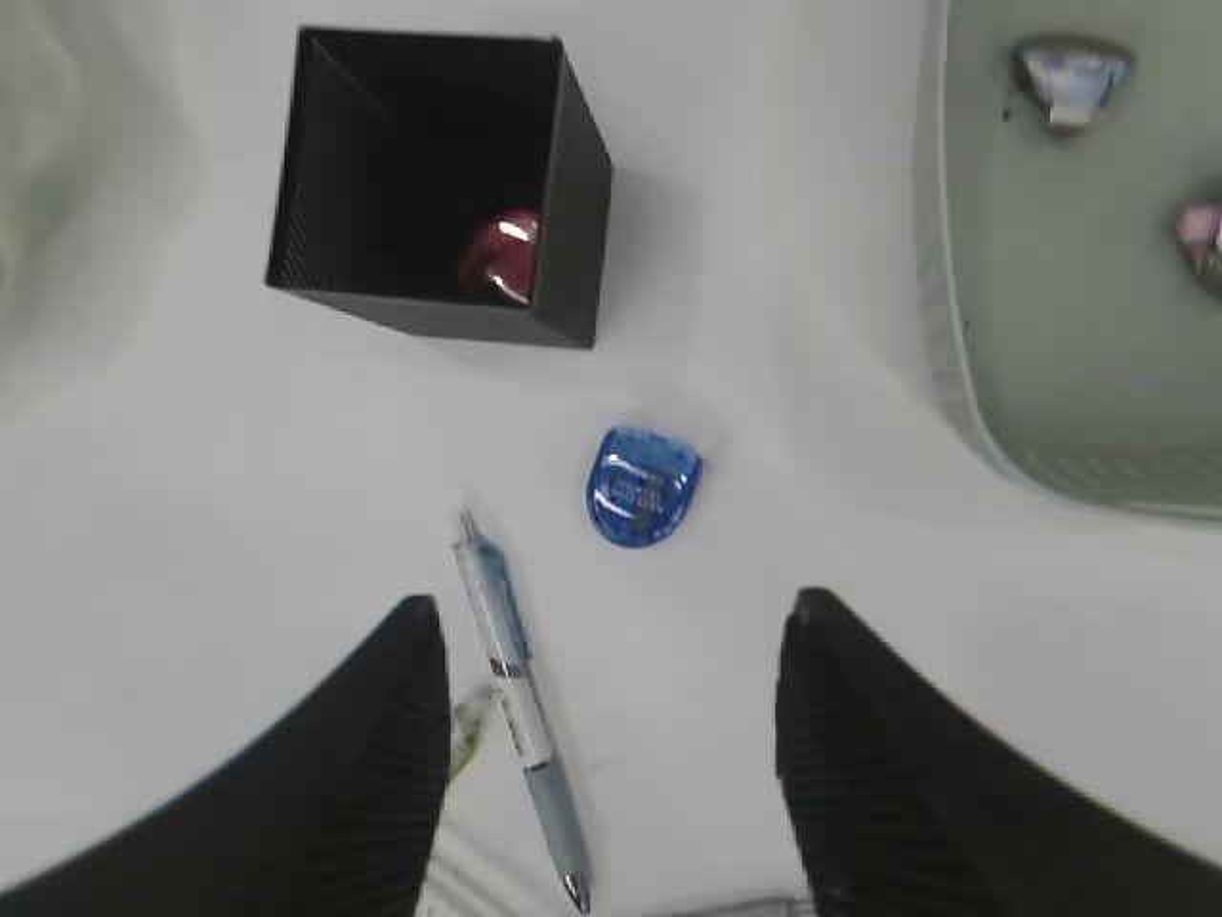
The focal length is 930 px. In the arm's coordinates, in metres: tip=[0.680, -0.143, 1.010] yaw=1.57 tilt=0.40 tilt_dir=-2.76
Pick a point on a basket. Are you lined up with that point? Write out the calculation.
Basket: pixel (940, 287)
Where the gripper would land: (685, 463)
Gap right in the image ≈ 0.071 m
Gap up in the image ≈ 0.054 m
Image right, in the arm's axes = (cos(yaw), sin(yaw)) = (cos(1.57), sin(1.57)) = (0.001, 1.000)
Image up, in the arm's axes = (-sin(yaw), cos(yaw)) = (-1.000, 0.001)
Move = gap right * image right + gap up * image up = 0.071 * (0.001, 1.000) + 0.054 * (-1.000, 0.001) = (-0.054, 0.071) m
New position = tip + move = (0.680, -0.143) + (-0.054, 0.071) = (0.626, -0.072) m
Length of the move = sqrt((-0.054)^2 + 0.071^2) = 0.089 m
Lined up (within 0.02 m)? 0.089 >= 0.02, so no
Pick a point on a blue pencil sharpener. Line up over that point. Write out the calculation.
Blue pencil sharpener: pixel (642, 490)
Where the gripper would land: (685, 463)
Gap right in the image ≈ -0.015 m
Gap up in the image ≈ -0.009 m
Image right, in the arm's axes = (cos(yaw), sin(yaw)) = (cos(1.57), sin(1.57)) = (0.001, 1.000)
Image up, in the arm's axes = (-sin(yaw), cos(yaw)) = (-1.000, 0.001)
Move = gap right * image right + gap up * image up = -0.015 * (0.001, 1.000) + (-0.009) * (-1.000, 0.001) = (0.009, -0.015) m
New position = tip + move = (0.680, -0.143) + (0.009, -0.015) = (0.689, -0.158) m
Length of the move = sqrt(0.009^2 + (-0.015)^2) = 0.017 m
Lined up before the move (within 0.02 m)? 0.017 < 0.02, so yes
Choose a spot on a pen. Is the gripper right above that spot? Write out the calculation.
Pen: pixel (514, 705)
Where the gripper would land: (685, 463)
Gap right in the image ≈ -0.060 m
Gap up in the image ≈ -0.087 m
Image right, in the arm's axes = (cos(yaw), sin(yaw)) = (cos(1.57), sin(1.57)) = (0.001, 1.000)
Image up, in the arm's axes = (-sin(yaw), cos(yaw)) = (-1.000, 0.001)
Move = gap right * image right + gap up * image up = -0.060 * (0.001, 1.000) + (-0.087) * (-1.000, 0.001) = (0.087, -0.060) m
New position = tip + move = (0.680, -0.143) + (0.087, -0.060) = (0.767, -0.203) m
Length of the move = sqrt(0.087^2 + (-0.060)^2) = 0.106 m
Lined up (within 0.02 m)? 0.106 >= 0.02, so no
